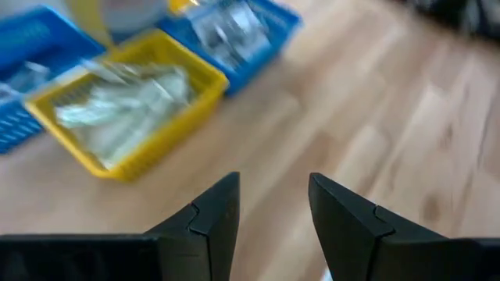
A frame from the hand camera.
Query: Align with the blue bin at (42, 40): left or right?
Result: left
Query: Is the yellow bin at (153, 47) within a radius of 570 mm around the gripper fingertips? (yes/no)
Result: yes
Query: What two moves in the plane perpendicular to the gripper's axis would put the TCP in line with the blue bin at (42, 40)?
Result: 0.26 m left, then 0.07 m up
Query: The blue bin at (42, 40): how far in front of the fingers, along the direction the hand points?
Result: 0.23 m
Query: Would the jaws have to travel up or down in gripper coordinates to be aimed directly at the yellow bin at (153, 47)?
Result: up
